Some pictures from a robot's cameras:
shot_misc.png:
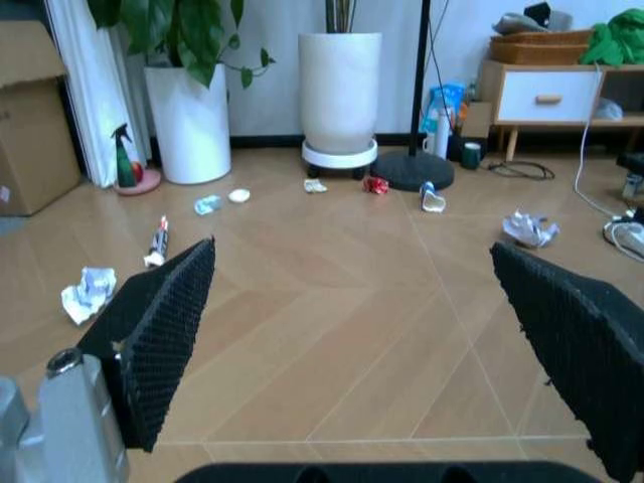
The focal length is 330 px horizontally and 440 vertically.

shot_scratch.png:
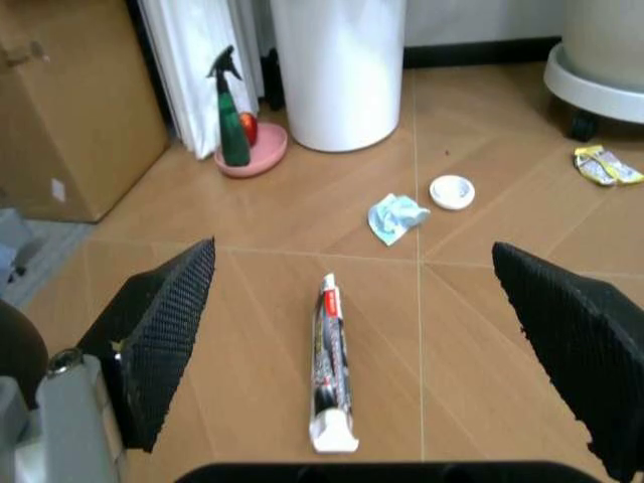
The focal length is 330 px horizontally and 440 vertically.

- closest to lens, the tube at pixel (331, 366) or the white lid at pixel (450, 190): The tube.
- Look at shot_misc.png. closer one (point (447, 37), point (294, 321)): Point (294, 321).
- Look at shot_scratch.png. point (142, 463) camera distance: 453 mm.
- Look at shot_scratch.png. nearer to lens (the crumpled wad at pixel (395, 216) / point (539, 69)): The crumpled wad at pixel (395, 216).
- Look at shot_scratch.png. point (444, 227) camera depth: 674 mm.
